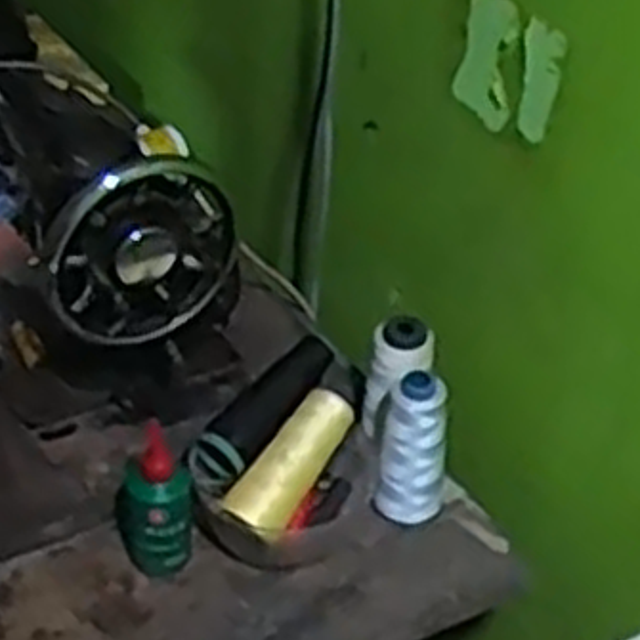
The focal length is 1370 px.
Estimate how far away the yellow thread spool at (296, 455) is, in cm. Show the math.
Edges: (349, 400), (246, 527)
Actual span ≈ 10.7 cm
Span in the image = √((349 - 246)² + (527 - 400)²) = 164 px
Distance from the camera = focal length · actual span / span in the image = 1370 · 10.7 / 164 = 89.4 cm
